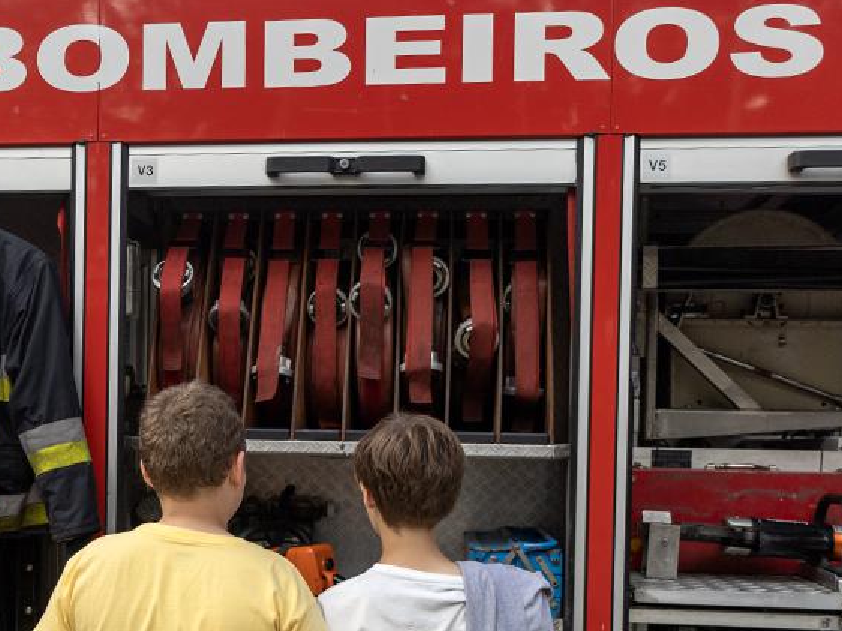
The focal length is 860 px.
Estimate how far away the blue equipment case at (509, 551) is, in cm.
259.4
